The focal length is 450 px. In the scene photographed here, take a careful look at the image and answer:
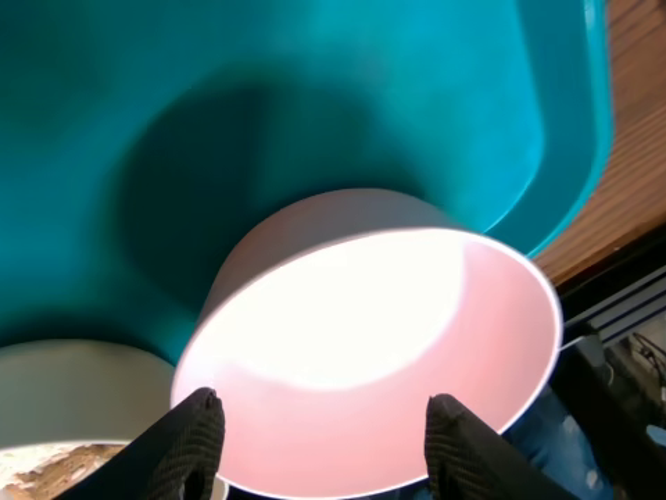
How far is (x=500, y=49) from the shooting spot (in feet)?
0.437

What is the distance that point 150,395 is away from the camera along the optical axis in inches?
5.92

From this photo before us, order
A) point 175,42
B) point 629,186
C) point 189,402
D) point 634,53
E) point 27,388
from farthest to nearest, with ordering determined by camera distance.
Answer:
point 629,186, point 634,53, point 27,388, point 175,42, point 189,402

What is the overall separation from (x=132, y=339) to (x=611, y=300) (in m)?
0.229

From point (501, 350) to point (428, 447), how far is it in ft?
0.244

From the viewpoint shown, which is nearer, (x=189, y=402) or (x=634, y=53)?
(x=189, y=402)

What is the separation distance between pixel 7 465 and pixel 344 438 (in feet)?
0.419

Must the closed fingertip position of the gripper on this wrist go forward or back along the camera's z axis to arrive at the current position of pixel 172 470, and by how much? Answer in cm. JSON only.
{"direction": "back", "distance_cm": 2.8}

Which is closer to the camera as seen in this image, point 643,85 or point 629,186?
point 643,85

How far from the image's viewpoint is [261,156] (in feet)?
0.440

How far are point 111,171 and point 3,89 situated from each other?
3.0 cm

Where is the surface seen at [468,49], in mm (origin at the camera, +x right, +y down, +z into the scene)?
(39, -58, 130)

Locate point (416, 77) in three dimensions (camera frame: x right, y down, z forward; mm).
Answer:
(24, -50, 132)

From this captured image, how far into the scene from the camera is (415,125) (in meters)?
0.143

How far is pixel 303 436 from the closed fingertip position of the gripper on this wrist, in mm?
86

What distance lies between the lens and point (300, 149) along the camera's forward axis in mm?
136

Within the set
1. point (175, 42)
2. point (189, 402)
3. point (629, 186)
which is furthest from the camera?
point (629, 186)

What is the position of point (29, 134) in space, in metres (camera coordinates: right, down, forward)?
(-0.076, -0.029, 0.111)

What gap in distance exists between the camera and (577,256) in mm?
229

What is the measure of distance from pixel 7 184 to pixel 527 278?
14.6 cm

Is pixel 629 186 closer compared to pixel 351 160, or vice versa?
pixel 351 160

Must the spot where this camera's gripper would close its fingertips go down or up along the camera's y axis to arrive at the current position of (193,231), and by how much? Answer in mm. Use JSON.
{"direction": "up", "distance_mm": 40}

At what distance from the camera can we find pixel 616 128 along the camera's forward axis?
176 mm

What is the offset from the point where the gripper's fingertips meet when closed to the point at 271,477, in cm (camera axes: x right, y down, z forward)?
(-1.9, 4.5, 6.0)

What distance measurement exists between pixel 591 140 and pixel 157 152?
13.7cm

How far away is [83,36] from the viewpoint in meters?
0.100

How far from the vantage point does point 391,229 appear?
10.6 cm
